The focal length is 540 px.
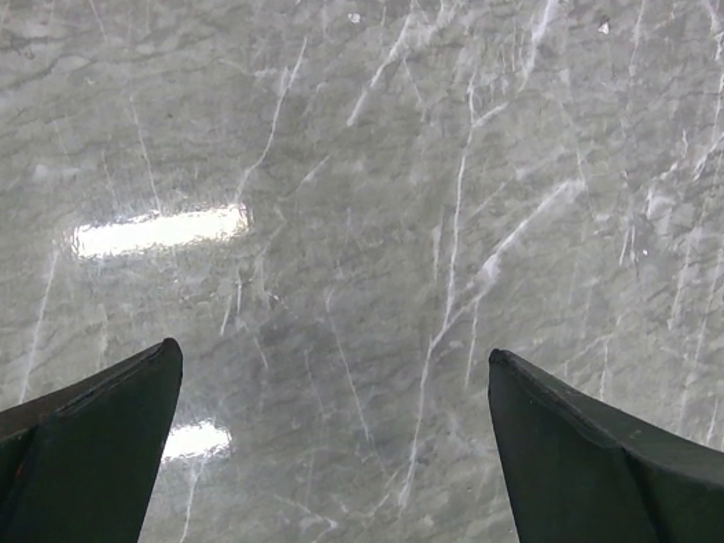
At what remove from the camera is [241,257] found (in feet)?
1.06

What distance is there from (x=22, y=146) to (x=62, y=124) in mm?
24

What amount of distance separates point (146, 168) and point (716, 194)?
1.303 ft

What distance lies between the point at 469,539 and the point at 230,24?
0.36m

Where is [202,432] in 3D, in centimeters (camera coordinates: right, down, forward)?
(-9.5, 9.6, 31.6)

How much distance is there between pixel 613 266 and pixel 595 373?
0.251 ft

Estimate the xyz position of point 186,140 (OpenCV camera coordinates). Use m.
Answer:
(-0.103, -0.076, 0.316)

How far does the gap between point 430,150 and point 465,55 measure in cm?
6.7

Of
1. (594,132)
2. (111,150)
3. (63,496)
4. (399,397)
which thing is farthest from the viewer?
(594,132)

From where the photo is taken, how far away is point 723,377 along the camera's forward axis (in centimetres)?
40.2

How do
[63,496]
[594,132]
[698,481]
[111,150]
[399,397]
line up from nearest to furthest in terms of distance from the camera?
[698,481], [63,496], [111,150], [399,397], [594,132]

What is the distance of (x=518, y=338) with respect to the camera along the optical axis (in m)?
0.36

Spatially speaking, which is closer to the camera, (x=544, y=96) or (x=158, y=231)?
(x=158, y=231)

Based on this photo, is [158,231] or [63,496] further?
[158,231]

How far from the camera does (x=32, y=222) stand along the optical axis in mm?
296

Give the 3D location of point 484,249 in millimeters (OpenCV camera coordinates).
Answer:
(81, -14, 358)

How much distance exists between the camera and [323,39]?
13.17 inches

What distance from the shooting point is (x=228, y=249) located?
0.32m

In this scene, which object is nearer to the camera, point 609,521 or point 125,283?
point 609,521

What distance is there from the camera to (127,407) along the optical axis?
11.4 cm

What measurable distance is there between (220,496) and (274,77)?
0.838 ft

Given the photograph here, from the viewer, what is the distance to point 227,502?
1.048 feet

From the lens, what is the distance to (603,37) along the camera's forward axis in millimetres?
379
